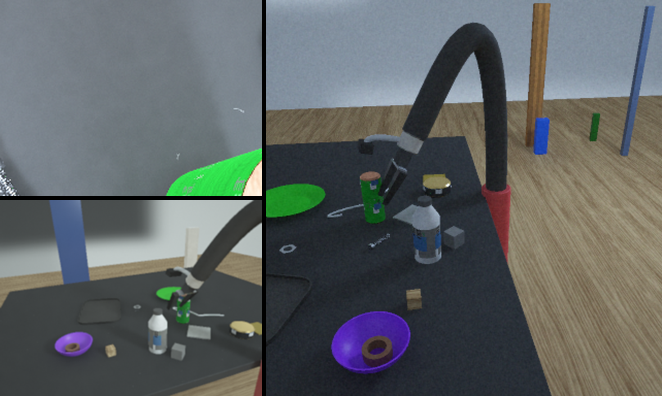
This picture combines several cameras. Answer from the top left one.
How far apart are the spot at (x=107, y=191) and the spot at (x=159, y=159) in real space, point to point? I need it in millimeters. 41 millimeters
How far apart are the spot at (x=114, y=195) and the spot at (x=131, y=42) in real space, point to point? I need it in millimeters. 114 millimeters
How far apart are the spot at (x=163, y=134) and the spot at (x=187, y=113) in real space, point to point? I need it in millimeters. 23 millimeters
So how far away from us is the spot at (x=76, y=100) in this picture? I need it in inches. 8.9 inches
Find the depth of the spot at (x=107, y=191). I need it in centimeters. 20.8 centimeters
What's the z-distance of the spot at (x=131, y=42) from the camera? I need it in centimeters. 24.2 centimeters
